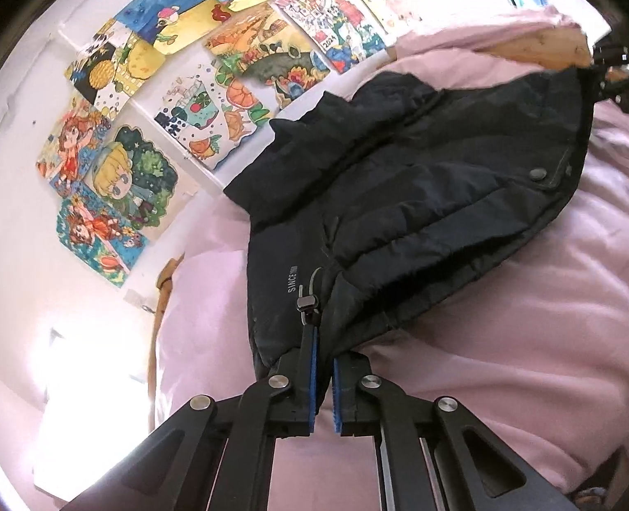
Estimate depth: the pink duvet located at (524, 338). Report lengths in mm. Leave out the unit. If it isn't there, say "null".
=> 106
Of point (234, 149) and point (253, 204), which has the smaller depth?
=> point (253, 204)
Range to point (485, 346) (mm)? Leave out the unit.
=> 119
